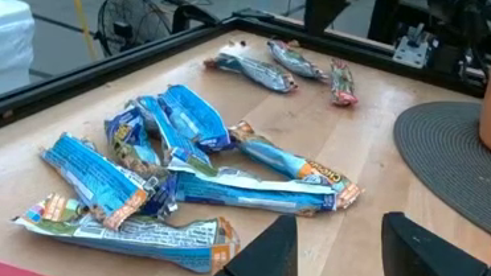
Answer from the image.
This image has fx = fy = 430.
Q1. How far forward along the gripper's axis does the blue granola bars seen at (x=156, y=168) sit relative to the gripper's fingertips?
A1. The blue granola bars seen at (x=156, y=168) is 0.194 meters ahead.

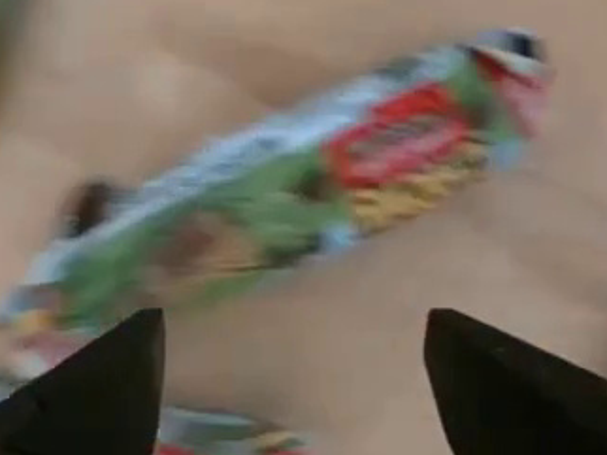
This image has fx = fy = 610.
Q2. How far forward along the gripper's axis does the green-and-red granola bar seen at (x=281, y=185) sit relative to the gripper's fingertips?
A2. The green-and-red granola bar seen at (x=281, y=185) is 0.038 meters ahead.

